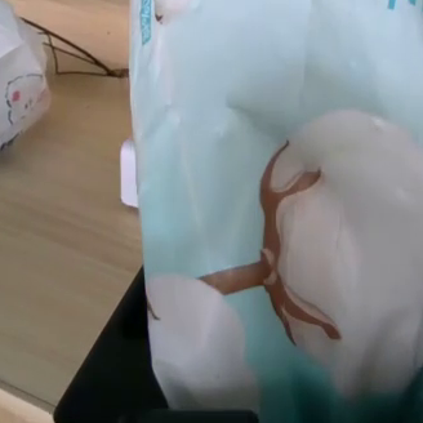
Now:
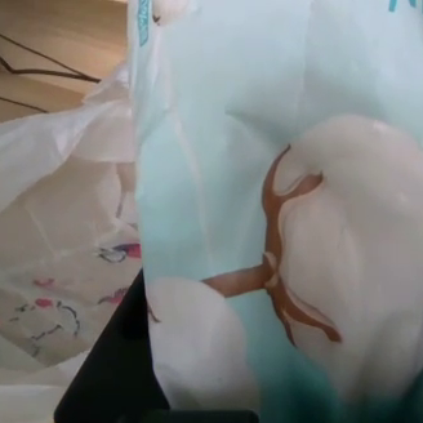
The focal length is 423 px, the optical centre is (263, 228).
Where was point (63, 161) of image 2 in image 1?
out of view
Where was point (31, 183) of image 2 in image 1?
out of view
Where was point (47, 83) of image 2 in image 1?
out of view
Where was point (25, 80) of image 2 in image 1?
out of view
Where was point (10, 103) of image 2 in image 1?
out of view
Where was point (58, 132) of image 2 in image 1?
out of view
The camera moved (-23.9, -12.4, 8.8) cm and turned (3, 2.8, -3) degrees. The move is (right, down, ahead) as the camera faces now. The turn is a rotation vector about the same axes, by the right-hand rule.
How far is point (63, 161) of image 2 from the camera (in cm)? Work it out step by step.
In image 1: out of view, so can't triangulate
Depth by eye ≈ 39.8 cm
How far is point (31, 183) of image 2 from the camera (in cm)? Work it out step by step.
In image 1: out of view, so can't triangulate
Depth by eye ≈ 37.1 cm
